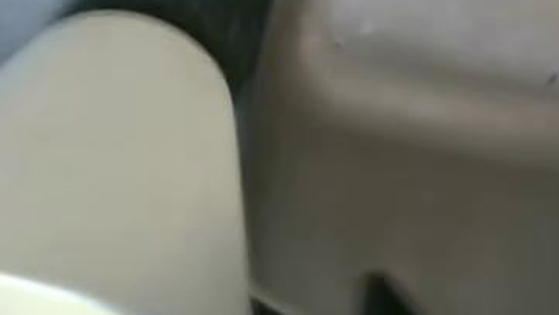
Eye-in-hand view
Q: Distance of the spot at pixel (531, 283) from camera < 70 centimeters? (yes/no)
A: Yes
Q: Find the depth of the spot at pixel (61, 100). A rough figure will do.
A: 10 centimeters
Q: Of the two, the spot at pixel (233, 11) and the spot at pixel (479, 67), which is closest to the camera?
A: The spot at pixel (233, 11)
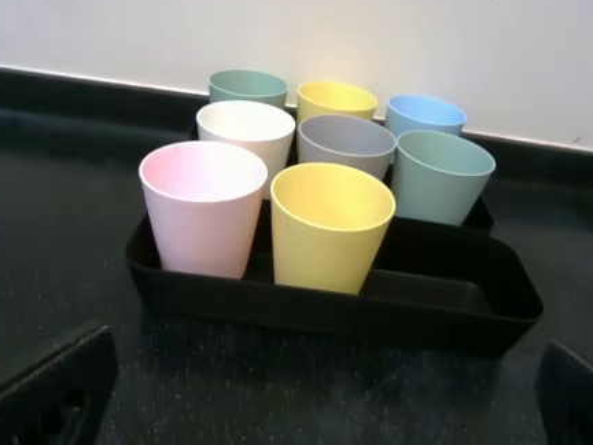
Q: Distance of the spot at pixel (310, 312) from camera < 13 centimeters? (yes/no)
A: No
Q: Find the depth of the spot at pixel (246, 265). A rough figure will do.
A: 34 centimeters
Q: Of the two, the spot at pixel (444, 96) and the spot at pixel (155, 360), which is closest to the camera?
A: The spot at pixel (155, 360)
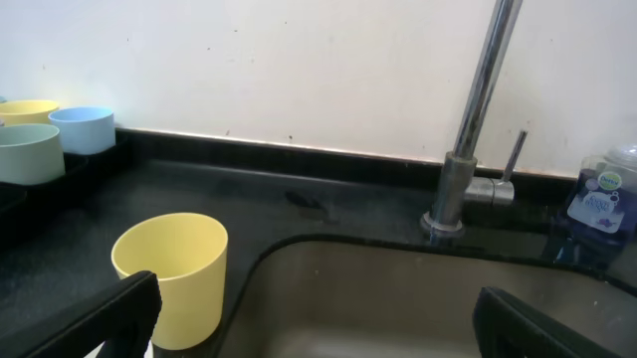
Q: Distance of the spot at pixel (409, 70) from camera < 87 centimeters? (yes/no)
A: Yes
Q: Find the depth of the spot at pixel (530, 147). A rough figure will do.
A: 50 centimeters
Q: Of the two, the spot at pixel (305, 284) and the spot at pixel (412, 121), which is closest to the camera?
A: The spot at pixel (305, 284)
